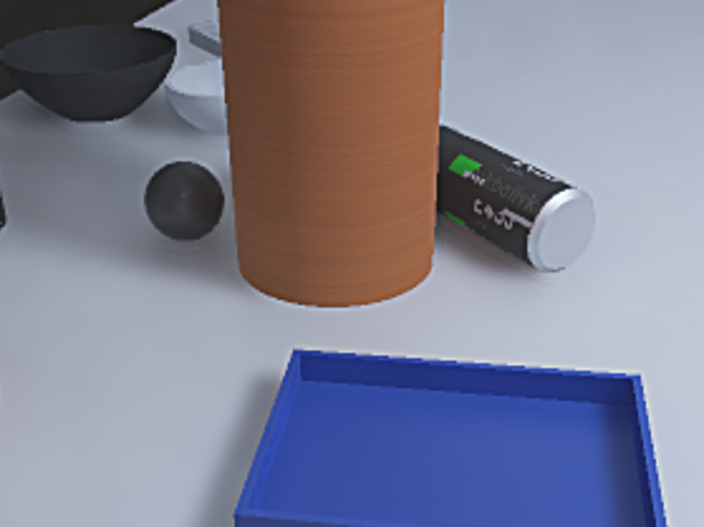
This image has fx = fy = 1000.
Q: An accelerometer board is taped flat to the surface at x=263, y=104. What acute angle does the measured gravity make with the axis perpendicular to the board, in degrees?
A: 90
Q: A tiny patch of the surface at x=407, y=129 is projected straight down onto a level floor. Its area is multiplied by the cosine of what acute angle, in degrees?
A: 90
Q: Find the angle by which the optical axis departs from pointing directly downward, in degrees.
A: 62
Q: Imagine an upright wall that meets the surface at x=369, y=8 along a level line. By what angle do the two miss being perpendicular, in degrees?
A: 90
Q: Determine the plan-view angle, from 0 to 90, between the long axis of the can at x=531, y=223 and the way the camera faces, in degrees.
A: 33
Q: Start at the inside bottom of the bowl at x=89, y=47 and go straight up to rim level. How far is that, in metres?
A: 0.04
